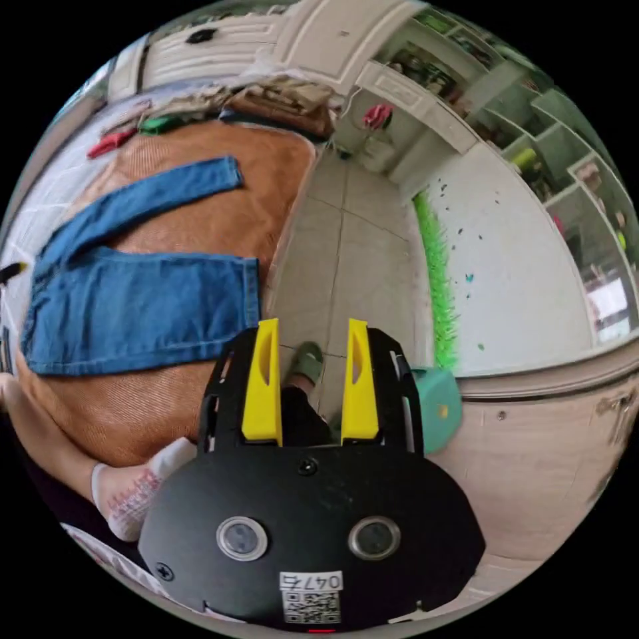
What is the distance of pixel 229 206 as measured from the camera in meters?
0.293

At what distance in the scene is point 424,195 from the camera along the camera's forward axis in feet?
3.808

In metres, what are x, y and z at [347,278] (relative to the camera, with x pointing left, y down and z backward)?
(-0.148, -0.244, -1.003)

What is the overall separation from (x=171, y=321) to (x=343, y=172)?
1.713 meters

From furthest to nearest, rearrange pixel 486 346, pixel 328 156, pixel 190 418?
pixel 328 156, pixel 486 346, pixel 190 418

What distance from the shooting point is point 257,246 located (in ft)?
0.965

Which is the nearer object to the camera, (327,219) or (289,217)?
(289,217)

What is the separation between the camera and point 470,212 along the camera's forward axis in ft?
2.555

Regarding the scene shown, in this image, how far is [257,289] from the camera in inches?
10.65

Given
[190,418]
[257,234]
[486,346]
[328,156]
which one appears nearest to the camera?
[190,418]

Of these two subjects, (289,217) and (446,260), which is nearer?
(289,217)

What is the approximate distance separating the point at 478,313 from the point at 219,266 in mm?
1051

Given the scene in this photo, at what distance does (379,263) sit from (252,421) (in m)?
1.203

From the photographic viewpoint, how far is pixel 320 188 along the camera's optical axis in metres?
1.126

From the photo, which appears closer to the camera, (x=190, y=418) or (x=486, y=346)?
(x=190, y=418)

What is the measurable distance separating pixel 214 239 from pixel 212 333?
0.162 metres

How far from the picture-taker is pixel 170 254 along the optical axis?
23.2cm

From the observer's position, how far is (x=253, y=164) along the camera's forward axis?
34.4 cm

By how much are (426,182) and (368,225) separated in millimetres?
727

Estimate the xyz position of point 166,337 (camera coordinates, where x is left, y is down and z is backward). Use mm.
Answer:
(213, 20, -204)

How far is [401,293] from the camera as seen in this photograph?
1124mm

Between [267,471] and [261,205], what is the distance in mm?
405

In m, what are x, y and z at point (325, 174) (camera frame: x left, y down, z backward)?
(-0.038, -1.160, -1.193)
